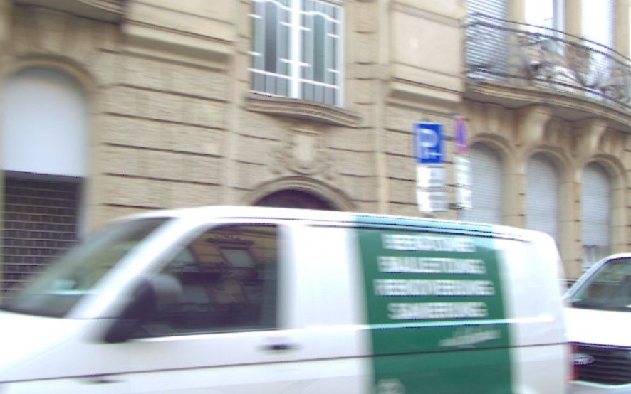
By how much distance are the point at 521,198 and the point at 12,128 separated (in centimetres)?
776

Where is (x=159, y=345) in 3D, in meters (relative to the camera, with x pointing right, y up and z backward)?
(-0.78, -0.71, -3.38)

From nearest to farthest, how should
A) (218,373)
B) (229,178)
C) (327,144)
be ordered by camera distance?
(218,373) → (229,178) → (327,144)

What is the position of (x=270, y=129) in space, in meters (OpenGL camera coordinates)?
(-0.57, 0.80, -8.80)

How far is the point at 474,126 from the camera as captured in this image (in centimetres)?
1077

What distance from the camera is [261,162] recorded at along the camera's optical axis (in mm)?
8628

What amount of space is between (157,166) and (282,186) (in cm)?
192

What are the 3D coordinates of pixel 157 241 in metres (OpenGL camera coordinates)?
(-0.82, -0.22, -3.55)

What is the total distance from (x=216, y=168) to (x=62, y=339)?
5043mm

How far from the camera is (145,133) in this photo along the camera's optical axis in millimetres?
7602

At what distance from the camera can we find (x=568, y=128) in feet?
39.6

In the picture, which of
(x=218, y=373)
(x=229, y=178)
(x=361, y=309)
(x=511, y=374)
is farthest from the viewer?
(x=229, y=178)

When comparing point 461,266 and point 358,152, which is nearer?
point 461,266

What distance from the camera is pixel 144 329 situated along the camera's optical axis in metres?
3.32

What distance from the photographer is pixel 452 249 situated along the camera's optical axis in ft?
15.7

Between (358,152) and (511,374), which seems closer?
(511,374)

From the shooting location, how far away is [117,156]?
7397 millimetres

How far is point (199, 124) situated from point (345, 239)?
4.23m

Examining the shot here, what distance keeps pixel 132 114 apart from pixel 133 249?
4.34m

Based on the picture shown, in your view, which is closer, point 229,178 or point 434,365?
point 434,365

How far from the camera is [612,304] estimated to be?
7.24m

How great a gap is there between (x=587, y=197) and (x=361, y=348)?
972cm

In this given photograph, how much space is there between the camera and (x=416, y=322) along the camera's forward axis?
4340mm
